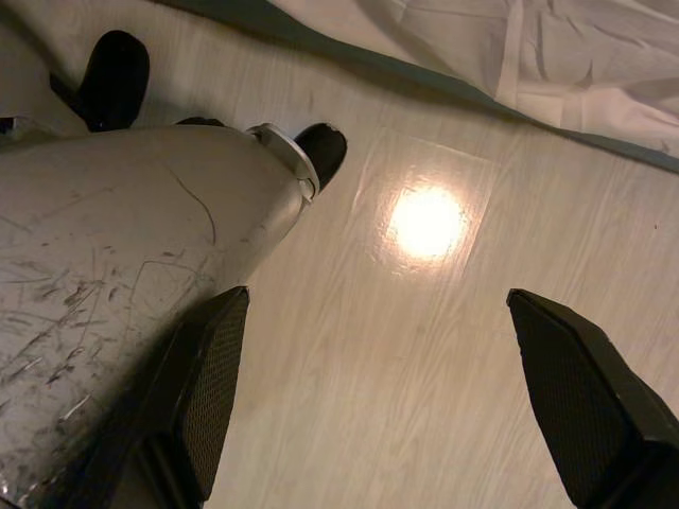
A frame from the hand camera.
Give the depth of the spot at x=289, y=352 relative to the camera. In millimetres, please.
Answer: 687
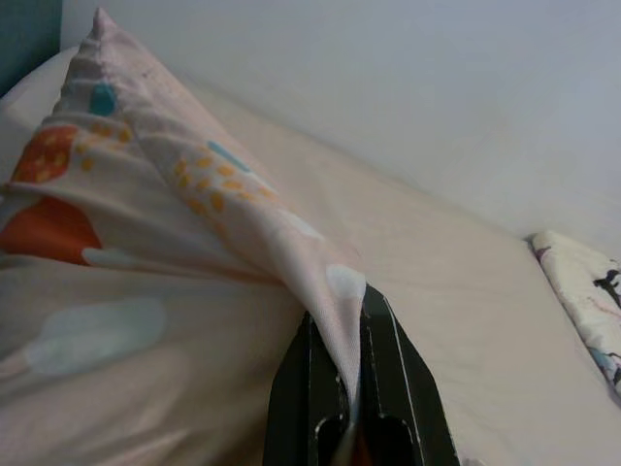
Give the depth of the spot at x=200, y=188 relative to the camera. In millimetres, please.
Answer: 131
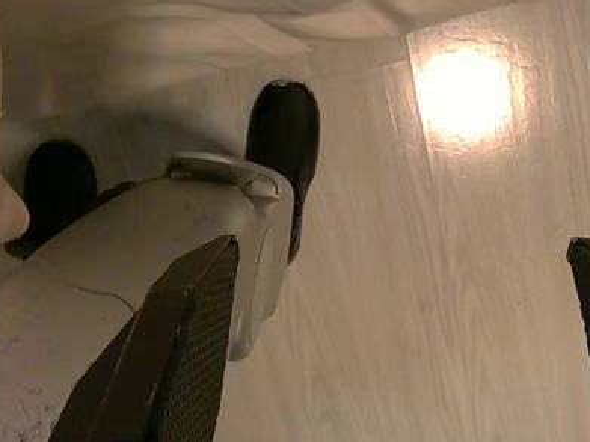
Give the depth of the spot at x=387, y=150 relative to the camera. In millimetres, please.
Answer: 647
